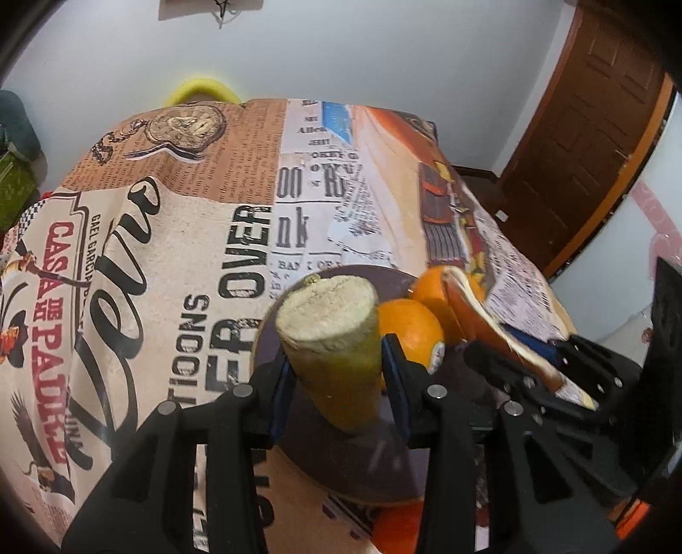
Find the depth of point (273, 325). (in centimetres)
The depth is 17.3 cm.

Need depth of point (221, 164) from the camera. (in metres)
Roughly 0.285 m.

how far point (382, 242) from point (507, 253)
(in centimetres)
About 19.4 cm apart.

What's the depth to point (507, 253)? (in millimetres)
About 315 mm from the camera.

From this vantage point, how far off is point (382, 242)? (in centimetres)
Roughly 27.2 cm.

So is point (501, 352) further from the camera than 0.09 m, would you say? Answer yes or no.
yes

